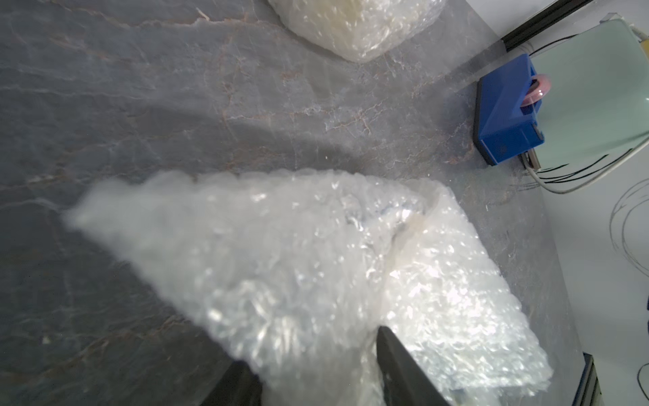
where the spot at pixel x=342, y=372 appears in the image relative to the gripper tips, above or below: Below.
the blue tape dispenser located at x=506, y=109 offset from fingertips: Right by 10.1 inches, up by 2.2 inches, forward by 10.8 inches.
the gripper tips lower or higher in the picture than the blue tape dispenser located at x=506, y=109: Lower.
